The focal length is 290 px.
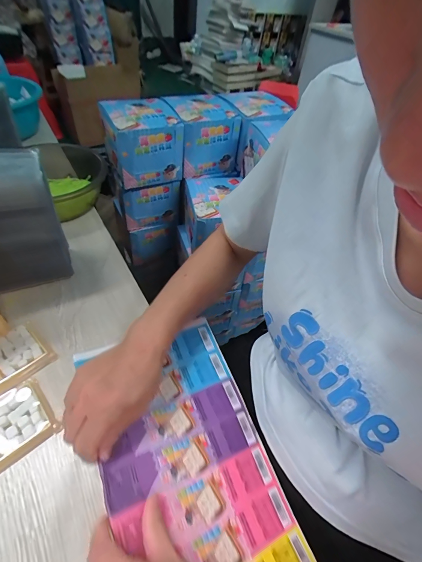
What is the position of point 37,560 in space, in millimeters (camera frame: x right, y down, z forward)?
(-161, 260, 271)

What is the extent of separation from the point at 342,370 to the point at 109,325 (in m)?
0.339

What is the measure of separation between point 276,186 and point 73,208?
43.9cm

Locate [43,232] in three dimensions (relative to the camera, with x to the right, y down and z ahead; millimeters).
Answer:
(-245, -71, 426)

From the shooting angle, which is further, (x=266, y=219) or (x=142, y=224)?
(x=142, y=224)

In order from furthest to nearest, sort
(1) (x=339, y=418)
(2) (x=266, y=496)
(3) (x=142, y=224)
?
(3) (x=142, y=224)
(2) (x=266, y=496)
(1) (x=339, y=418)

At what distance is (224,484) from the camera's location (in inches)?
11.83

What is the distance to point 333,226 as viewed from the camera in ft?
0.767

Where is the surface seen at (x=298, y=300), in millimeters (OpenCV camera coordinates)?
(76, 17, 252)

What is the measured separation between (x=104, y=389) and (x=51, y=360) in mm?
165

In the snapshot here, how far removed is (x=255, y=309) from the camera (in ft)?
3.381

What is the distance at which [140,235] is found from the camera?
804mm

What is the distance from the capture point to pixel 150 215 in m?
0.776

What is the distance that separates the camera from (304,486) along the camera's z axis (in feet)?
1.000

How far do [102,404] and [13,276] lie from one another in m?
0.299

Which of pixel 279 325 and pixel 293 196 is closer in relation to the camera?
pixel 293 196

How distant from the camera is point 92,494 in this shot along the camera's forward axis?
0.301m

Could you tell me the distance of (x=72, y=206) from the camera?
56.6 centimetres

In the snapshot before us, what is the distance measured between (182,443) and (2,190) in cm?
36.8

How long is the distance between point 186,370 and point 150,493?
132mm

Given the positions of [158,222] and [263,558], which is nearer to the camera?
[263,558]

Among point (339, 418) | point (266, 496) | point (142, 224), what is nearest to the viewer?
point (339, 418)

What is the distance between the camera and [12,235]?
40.9cm
